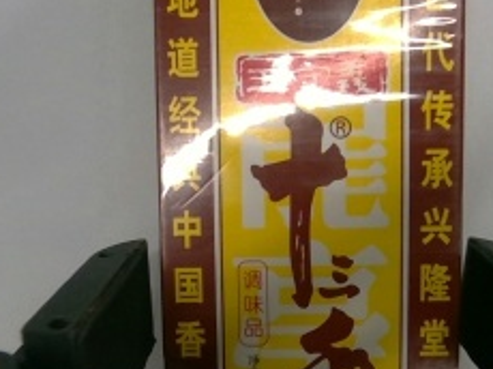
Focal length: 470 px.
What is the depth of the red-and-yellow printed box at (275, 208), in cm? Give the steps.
Real span ≈ 5.3 cm
Edges: (161, 208), (459, 208)
Apparent span = 459 − 161 = 298 px
Depth = focal length × real span ÷ apparent span = 470 × 5.3 ÷ 298 = 8.4 cm
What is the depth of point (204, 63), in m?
0.087
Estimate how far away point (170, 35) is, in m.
0.086
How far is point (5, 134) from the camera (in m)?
0.116
